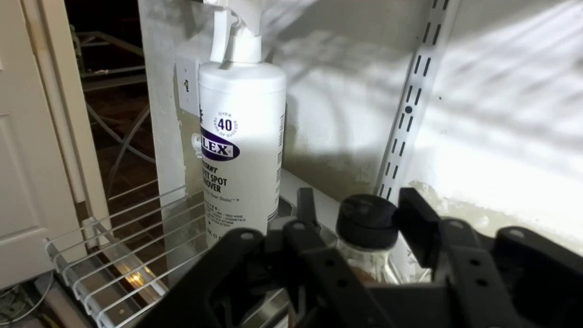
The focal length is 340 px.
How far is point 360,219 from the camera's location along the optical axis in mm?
161

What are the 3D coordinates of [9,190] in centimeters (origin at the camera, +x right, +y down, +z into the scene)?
(-111.7, 10.5, 137.7)

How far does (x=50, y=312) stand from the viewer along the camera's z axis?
165.6cm

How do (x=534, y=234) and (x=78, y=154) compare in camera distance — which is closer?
(x=534, y=234)

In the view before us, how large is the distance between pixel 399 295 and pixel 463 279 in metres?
0.017

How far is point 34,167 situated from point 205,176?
1423 mm

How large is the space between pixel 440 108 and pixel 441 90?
19mm

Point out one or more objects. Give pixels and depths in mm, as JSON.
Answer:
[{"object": "bottle", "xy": [368, 223], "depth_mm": 159}]

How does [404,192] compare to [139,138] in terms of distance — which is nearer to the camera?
[404,192]

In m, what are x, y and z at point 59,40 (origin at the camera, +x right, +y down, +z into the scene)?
(-0.849, -0.455, 1.276)

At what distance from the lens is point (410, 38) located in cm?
35.3

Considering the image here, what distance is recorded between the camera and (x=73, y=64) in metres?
1.348

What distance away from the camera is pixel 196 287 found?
0.303 ft

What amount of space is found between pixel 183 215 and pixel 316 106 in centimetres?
51.0

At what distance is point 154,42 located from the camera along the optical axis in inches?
26.66

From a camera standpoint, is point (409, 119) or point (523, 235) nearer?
point (523, 235)

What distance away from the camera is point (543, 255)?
0.104 metres

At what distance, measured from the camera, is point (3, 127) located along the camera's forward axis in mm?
1260
